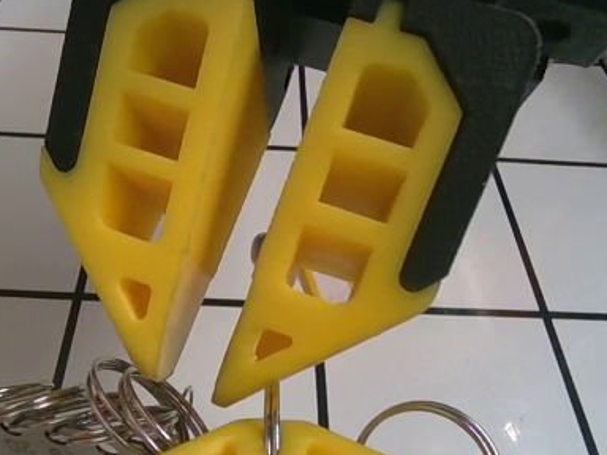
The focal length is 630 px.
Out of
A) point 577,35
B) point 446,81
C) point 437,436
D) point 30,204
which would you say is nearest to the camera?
point 446,81

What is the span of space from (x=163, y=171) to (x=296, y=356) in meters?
0.034

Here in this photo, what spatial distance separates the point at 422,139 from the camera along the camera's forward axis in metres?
0.087

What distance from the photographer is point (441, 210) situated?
88 mm

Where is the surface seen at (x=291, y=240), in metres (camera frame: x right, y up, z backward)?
(-0.002, -0.002, -0.091)

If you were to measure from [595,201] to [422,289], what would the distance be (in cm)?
27.7

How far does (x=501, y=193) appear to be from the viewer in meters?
0.328

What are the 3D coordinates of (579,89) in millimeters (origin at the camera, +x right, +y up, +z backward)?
(172, 87, -400)

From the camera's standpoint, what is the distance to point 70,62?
9.2cm

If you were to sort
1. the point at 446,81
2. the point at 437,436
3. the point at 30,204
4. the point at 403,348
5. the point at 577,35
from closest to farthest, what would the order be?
the point at 446,81 → the point at 577,35 → the point at 437,436 → the point at 403,348 → the point at 30,204

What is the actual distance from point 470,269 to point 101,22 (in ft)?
0.761

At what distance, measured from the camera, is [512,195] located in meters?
0.328

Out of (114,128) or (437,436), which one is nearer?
(114,128)

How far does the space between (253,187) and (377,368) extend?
0.365ft

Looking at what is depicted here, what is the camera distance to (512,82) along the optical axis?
0.085 metres

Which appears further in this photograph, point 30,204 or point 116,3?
point 30,204

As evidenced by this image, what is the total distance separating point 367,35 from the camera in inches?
3.40

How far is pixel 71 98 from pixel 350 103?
4.2cm

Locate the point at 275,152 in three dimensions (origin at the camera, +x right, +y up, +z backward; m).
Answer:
(-0.015, 0.040, -0.330)

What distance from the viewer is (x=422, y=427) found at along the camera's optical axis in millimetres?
237

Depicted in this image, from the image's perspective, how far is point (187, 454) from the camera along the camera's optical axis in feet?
0.259

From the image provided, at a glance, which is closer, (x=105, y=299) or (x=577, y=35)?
(x=105, y=299)

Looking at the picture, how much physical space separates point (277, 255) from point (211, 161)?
0.017m
